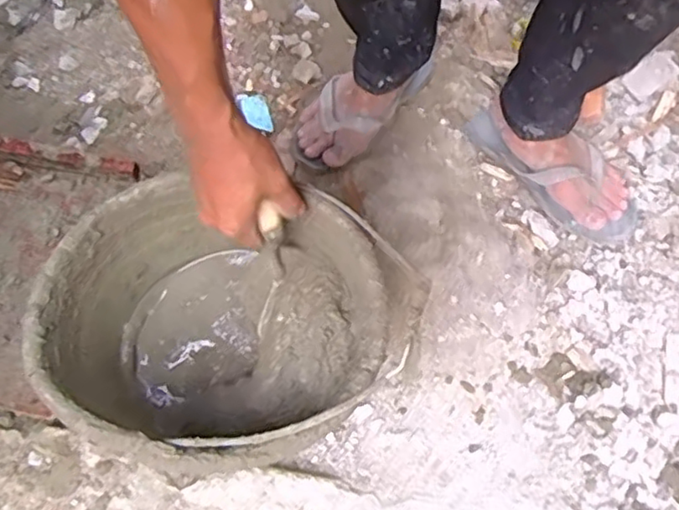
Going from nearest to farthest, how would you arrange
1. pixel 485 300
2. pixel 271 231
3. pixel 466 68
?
pixel 271 231 → pixel 485 300 → pixel 466 68

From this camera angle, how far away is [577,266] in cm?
77.1

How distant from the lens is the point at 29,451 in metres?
0.66

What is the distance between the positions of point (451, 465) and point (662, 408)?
0.23 metres

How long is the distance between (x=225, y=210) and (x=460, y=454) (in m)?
0.36

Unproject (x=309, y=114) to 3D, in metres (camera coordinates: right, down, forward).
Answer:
(-0.041, -0.195, 0.892)

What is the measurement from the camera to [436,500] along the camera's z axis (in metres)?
0.66

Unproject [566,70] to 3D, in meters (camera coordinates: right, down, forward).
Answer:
(0.245, -0.199, 0.693)

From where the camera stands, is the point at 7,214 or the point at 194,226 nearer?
the point at 194,226

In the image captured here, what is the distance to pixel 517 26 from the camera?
3.164 ft

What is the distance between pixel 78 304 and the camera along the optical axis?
607mm

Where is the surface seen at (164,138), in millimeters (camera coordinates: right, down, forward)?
(-245, -163, 900)

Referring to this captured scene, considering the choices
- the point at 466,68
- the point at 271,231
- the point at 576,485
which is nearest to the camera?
the point at 271,231

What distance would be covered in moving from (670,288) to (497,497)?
31.5 centimetres

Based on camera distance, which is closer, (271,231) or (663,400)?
(271,231)

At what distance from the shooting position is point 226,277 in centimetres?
69.9

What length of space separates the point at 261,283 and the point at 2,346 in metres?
0.30

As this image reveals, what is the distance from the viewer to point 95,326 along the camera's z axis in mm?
634

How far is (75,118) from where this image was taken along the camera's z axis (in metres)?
0.92

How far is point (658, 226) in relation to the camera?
0.79 meters

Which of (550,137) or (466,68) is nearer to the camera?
(550,137)

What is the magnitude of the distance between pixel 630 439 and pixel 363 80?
0.55 metres

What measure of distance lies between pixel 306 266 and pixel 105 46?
56.2 centimetres
